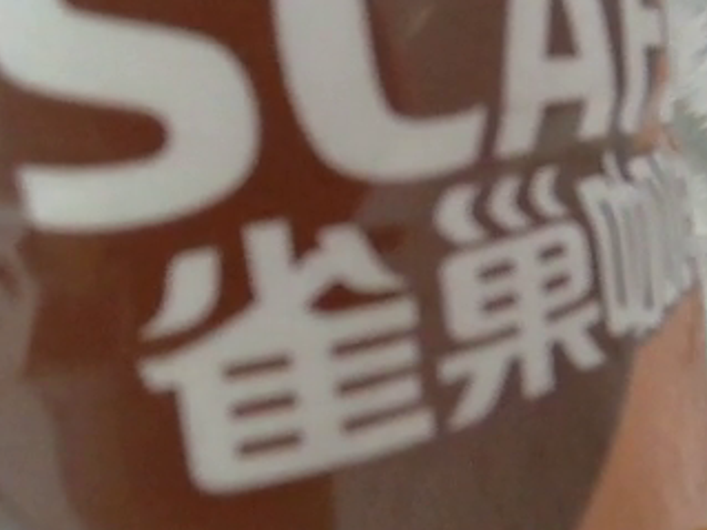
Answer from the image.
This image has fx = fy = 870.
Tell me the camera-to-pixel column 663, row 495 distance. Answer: roughly 6.4 centimetres
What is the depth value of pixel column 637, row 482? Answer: roughly 6.2 centimetres
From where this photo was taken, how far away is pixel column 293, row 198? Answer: roughly 5.1 centimetres
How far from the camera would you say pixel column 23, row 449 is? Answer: roughly 4.8 centimetres
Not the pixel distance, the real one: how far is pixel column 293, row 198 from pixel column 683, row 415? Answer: roughly 3.6 centimetres
